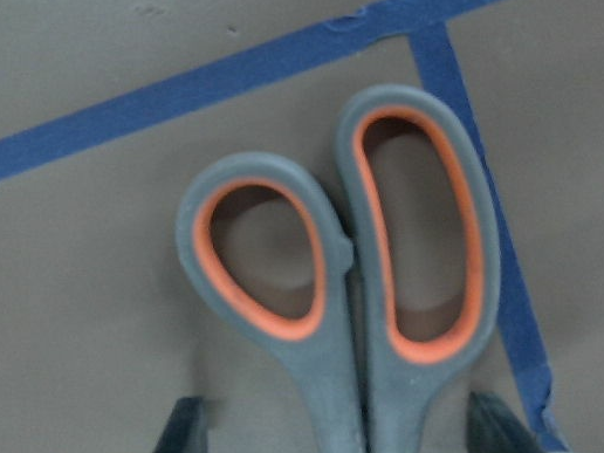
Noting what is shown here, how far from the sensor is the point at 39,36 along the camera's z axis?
0.14 m

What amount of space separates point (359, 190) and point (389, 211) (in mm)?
11

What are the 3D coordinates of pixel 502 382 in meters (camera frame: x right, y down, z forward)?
(0.054, 0.042, 0.146)

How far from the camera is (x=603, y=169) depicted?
137mm

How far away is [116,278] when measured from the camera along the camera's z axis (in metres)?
0.15

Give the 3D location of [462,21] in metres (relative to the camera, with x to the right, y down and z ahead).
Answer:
(0.040, -0.050, 0.134)

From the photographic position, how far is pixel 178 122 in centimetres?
14.0

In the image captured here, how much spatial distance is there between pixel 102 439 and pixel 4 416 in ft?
0.10

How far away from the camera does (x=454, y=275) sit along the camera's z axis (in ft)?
0.47

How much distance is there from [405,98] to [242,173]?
0.147 ft

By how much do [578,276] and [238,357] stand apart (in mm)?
92

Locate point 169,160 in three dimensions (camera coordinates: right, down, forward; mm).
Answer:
(-35, -17, 142)

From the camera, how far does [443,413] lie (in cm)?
14.8

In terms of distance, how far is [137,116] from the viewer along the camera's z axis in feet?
0.46

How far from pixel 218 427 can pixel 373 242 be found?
6.8cm

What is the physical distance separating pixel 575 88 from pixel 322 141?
0.06 m

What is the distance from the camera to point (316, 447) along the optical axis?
0.498 ft

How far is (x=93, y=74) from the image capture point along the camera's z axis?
0.457ft
